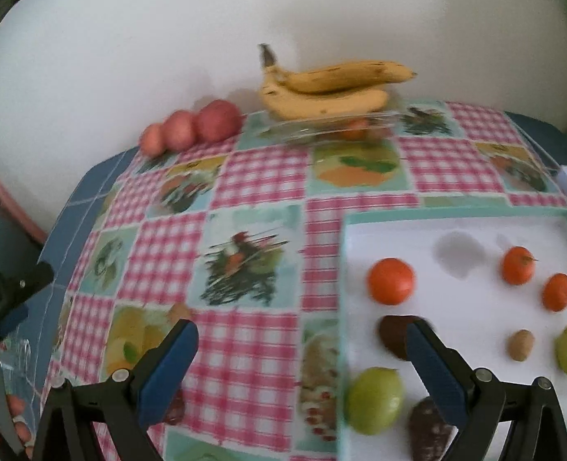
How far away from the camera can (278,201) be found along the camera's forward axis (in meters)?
0.284

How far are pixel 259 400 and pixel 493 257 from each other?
25.2 cm

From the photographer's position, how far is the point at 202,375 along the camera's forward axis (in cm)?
19.4

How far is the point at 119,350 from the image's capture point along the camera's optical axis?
227 millimetres

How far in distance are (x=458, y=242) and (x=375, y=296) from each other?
0.353 ft

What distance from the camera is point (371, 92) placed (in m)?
0.279

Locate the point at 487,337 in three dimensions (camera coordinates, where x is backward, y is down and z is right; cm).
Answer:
(-14.4, 8.6, 16.9)

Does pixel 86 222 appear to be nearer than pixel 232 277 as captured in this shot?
No

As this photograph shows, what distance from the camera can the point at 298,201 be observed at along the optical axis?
0.277m

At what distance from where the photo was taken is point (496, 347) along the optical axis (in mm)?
136

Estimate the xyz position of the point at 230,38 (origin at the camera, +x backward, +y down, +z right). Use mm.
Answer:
(-342, -339, -98)

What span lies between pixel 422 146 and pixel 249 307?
0.967ft

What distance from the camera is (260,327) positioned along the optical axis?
8.26 inches

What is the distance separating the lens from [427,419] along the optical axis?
0.357 feet

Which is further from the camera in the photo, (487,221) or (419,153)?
(419,153)

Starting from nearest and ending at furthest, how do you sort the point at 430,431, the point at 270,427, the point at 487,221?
the point at 430,431 → the point at 270,427 → the point at 487,221

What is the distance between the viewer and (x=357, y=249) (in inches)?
8.89

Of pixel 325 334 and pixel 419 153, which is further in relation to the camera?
pixel 419 153

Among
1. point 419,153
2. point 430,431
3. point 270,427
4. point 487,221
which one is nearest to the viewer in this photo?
point 430,431

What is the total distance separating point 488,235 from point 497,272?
1.65 inches

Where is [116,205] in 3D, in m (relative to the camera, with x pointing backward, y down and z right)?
(-0.393, -0.052, -0.309)

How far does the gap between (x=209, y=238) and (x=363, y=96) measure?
25.6cm

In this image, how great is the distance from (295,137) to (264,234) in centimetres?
13.7
